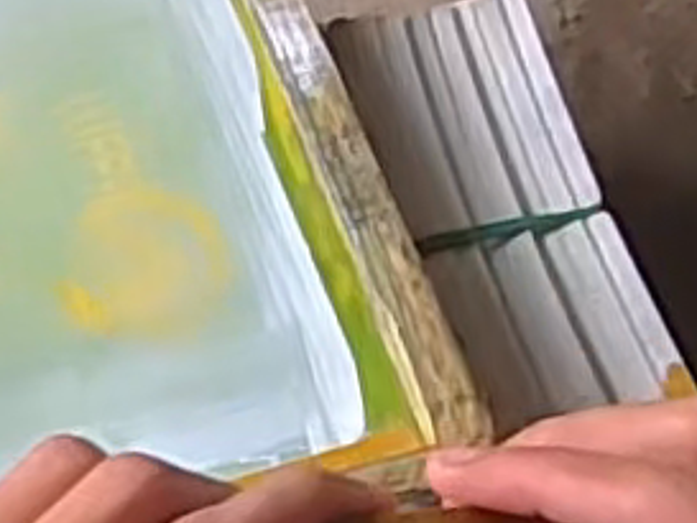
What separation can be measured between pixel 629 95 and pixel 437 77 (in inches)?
8.54

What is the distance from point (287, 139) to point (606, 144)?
262mm

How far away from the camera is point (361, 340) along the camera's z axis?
2.135 ft

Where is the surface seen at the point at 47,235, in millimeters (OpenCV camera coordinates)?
(-133, -11, 671)

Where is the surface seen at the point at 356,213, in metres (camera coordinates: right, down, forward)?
(0.003, -0.020, 0.645)

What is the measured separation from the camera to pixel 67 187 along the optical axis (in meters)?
0.683

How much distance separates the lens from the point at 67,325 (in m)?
0.652

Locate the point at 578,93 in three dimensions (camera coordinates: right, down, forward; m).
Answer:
(0.132, -0.097, 0.901)

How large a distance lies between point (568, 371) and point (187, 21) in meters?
0.240

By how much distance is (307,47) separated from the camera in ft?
2.223

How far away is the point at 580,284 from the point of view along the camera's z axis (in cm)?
68.0

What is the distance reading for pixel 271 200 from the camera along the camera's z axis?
68.1 centimetres

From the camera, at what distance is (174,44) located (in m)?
0.717

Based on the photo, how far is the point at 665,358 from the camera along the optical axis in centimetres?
66.4

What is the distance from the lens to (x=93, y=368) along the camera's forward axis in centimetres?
64.2
